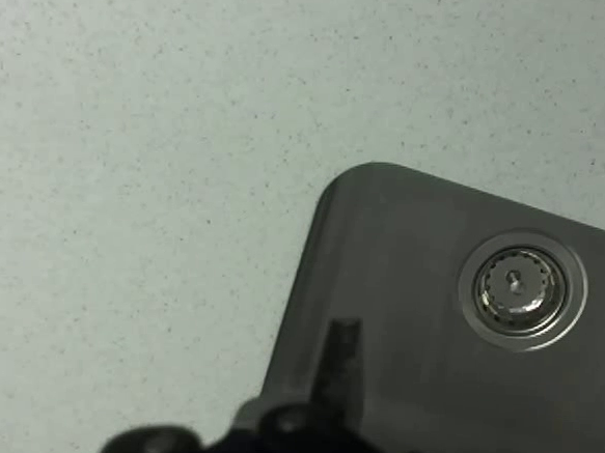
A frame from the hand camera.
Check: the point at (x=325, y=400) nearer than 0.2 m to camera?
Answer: Yes
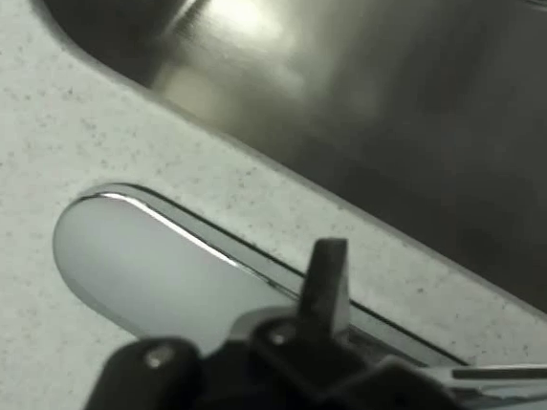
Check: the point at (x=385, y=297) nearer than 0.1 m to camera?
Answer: No
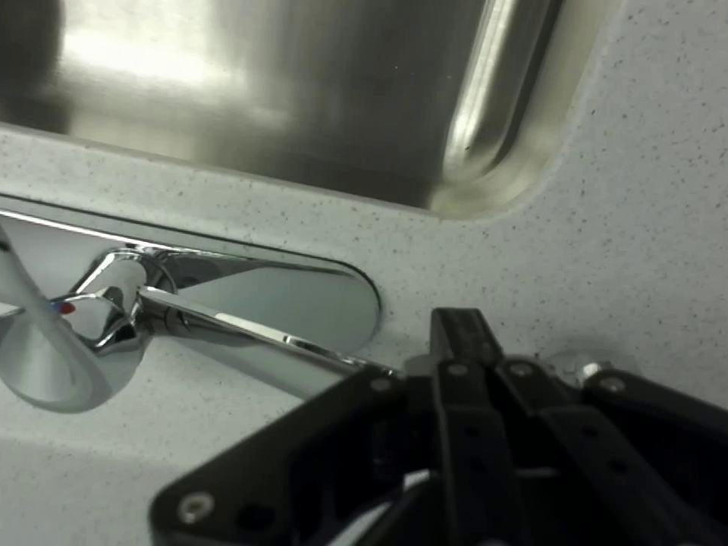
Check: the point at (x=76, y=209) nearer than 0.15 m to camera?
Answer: No
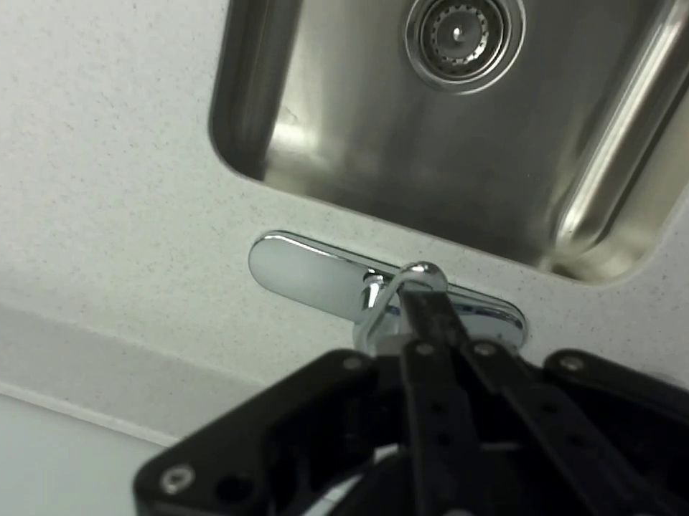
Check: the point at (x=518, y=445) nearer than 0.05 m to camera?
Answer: No
